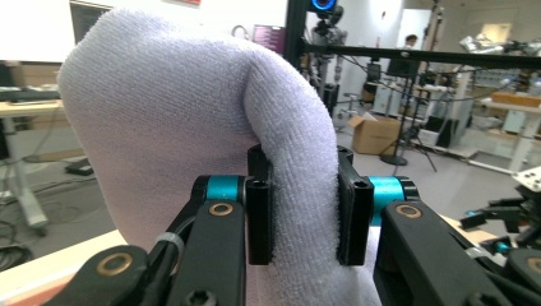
1. Camera-wise, point (522, 165) or point (329, 152), which is closer?
Point (329, 152)
2. Say how much deeper point (322, 75) sits than point (278, 133). I need it in m. Round it.
Approximately 3.7 m
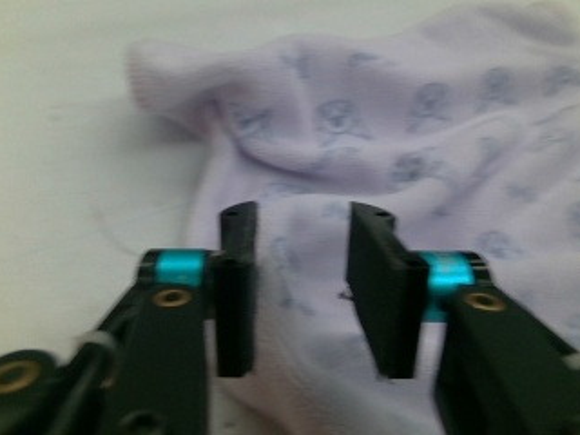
3. Camera-wise, point (164, 156) or point (4, 261), which is closer?
Point (4, 261)
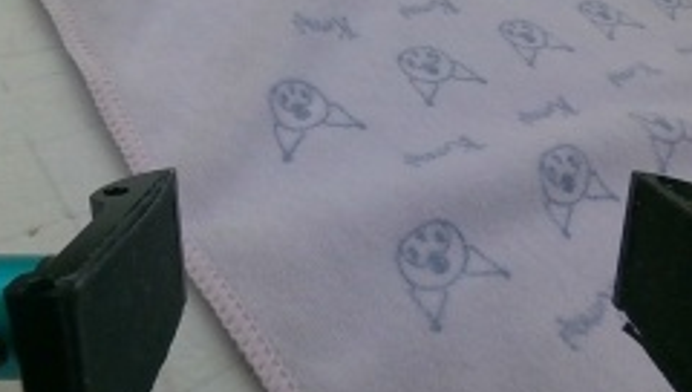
4. Camera-wise, point (604, 327) or point (653, 4), which is closer?
Point (604, 327)
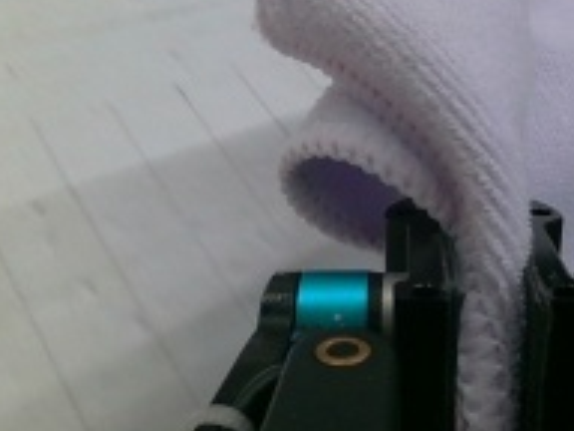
5. Camera-wise, point (222, 312) or point (339, 190), which is closer?
Point (339, 190)
